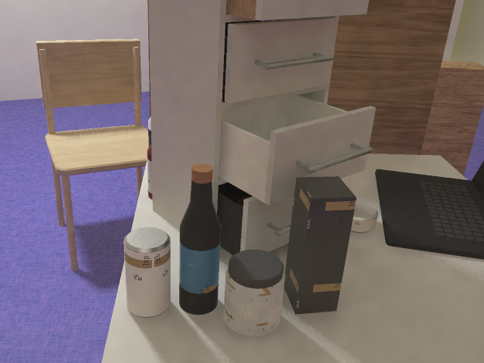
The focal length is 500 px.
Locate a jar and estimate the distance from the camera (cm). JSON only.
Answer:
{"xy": [253, 293], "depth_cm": 68.6}

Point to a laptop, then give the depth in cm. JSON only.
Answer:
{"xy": [432, 212], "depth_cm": 108.0}

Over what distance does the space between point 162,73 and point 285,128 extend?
0.892 feet

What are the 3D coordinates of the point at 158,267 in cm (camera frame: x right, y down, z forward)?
(-11.9, 12.2, 71.2)

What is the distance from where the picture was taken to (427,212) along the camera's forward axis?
108.0 centimetres

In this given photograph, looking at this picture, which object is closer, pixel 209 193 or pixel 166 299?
pixel 209 193

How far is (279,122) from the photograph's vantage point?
1025 millimetres

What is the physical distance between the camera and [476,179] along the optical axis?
1228mm

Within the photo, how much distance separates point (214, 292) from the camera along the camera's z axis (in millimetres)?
759

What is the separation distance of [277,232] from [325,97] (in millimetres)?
294

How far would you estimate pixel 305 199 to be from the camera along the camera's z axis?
27.99 inches

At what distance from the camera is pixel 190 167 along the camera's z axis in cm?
89.4

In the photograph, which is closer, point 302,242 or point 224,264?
point 302,242

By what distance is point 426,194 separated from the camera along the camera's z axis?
3.804 ft

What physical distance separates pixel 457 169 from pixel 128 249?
2.334 m

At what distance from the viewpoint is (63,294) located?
1.922m

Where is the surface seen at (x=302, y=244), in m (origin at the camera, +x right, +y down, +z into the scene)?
(0.088, 0.092, 0.727)

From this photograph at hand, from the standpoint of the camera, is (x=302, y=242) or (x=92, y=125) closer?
(x=302, y=242)

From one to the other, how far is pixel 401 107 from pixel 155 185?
854mm
